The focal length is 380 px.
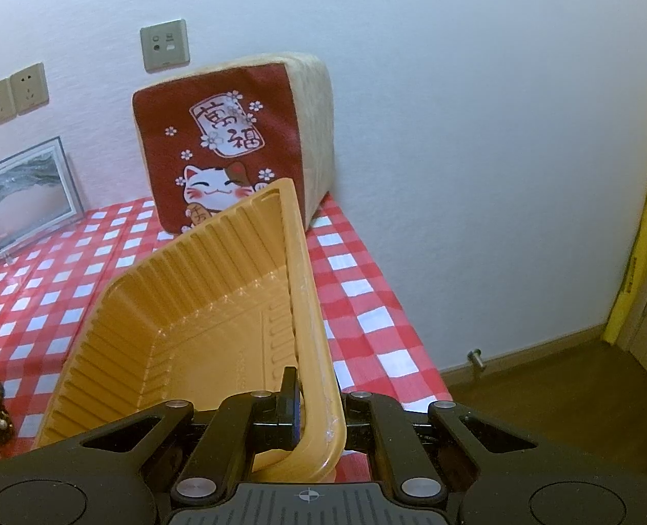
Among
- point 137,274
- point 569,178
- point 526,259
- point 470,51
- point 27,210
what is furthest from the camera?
point 526,259

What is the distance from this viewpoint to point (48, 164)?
1.805 feet

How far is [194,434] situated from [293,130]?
1.241 ft

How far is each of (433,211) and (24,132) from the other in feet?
2.94

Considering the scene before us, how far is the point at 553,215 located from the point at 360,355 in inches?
34.93

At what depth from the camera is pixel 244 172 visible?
0.45m

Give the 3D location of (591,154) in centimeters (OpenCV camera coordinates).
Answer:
(74.3, -30.8, 84.1)

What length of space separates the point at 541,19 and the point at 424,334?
34.70 inches

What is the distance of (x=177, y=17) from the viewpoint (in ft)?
1.77

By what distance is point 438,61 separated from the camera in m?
0.67

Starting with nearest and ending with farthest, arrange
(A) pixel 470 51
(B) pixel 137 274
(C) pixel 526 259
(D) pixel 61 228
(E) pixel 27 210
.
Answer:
(B) pixel 137 274 → (E) pixel 27 210 → (D) pixel 61 228 → (A) pixel 470 51 → (C) pixel 526 259

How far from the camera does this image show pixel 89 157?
2.036 ft

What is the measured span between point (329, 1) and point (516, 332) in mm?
1067

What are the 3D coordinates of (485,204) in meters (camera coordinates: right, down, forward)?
(0.388, -0.143, 0.855)

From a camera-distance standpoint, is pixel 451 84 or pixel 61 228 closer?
pixel 61 228

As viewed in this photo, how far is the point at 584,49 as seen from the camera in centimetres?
68.4

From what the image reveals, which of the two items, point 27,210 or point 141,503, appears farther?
point 27,210

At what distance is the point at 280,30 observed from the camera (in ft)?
1.94

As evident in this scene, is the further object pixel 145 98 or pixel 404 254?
pixel 404 254

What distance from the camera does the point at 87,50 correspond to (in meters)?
0.52

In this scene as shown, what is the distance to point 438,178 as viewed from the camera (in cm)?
80.0

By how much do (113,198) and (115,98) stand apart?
0.664 ft

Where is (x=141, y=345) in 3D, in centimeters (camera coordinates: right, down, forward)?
(-14.7, 6.6, 28.0)
